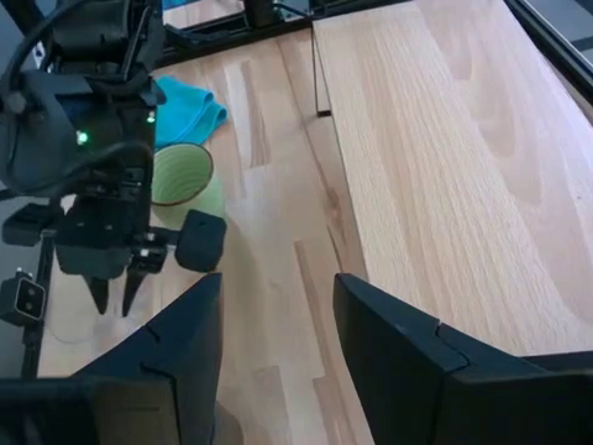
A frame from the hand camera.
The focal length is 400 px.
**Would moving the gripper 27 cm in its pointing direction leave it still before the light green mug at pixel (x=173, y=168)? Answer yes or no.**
Yes.

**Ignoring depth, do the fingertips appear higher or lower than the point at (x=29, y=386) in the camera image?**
Higher.

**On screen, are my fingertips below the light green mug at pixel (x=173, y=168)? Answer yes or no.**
Yes.

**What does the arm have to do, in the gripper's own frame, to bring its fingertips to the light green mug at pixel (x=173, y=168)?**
3.9 in to the left, 1.9 in down, 14.1 in forward.

